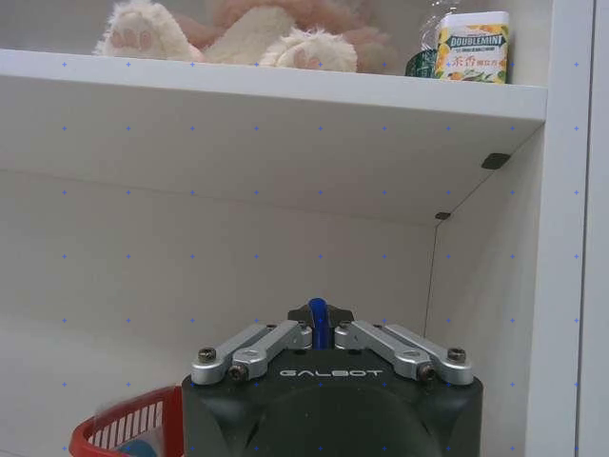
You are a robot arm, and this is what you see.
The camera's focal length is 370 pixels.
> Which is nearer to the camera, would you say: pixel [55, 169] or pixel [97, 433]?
pixel [97, 433]
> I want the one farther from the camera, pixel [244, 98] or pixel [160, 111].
pixel [160, 111]
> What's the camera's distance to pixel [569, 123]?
171 mm
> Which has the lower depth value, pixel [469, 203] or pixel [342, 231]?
pixel [469, 203]
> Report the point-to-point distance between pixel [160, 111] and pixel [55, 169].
289 mm
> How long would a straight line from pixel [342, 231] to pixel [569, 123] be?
259 mm
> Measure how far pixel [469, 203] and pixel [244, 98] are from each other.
187 mm
